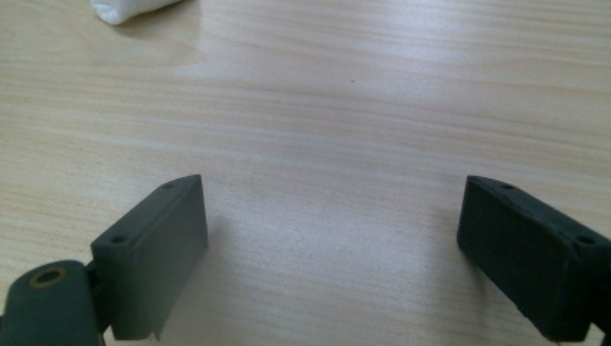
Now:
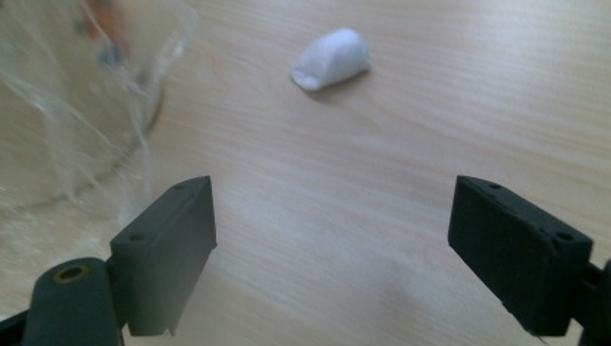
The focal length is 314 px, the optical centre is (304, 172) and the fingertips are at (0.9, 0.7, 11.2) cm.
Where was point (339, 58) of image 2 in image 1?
out of view
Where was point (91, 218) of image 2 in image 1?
out of view
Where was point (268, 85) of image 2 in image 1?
[67, 27]
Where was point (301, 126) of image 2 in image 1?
[106, 65]
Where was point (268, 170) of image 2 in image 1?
[57, 122]
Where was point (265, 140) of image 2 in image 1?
[56, 88]
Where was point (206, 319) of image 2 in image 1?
out of view
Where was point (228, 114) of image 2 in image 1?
[7, 66]
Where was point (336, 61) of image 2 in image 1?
out of view
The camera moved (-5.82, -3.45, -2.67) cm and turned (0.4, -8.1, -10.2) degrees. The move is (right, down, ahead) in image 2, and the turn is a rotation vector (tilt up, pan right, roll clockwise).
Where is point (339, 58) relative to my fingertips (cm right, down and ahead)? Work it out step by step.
Same point in image 1: out of view, so can't triangulate
Depth ≈ 17.8 cm
Right of the camera = (x - centre x) × depth / focal length = (339 - 304) × 17.8 / 314 = 2.0 cm
Down from the camera = (y - centre y) × depth / focal length = (58 - 172) × 17.8 / 314 = -6.5 cm
From the fingertips = (right, down, depth) - fingertips = (2.0, -6.5, 17.8) - (0.9, 0.7, 11.2) = (1.1, -7.2, 6.6) cm
Is that point where the fingertips would close? no
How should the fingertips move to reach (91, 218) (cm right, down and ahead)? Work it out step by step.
Same point in image 1: out of view, so can't triangulate
Depth ≈ 15.7 cm
Right of the camera ≈ -10.8 cm
Down from the camera ≈ 2.3 cm
From the fingertips = (right, down, depth) - fingertips = (-10.8, 2.3, 15.7) - (0.9, 0.7, 11.2) = (-11.7, 1.6, 4.5) cm
Is that point where the fingertips would close? no
